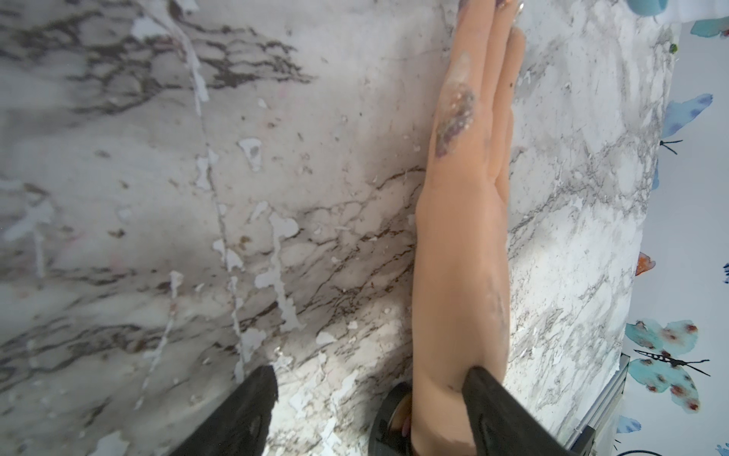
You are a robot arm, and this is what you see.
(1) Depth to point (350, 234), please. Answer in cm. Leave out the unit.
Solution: 10.9
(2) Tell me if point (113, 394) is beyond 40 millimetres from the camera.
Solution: Yes.
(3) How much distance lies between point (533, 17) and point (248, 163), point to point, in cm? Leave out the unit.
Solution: 19.2
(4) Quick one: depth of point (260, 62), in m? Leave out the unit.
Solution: 0.081
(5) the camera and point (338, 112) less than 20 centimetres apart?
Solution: Yes.
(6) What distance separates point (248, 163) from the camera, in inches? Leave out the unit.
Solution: 3.3
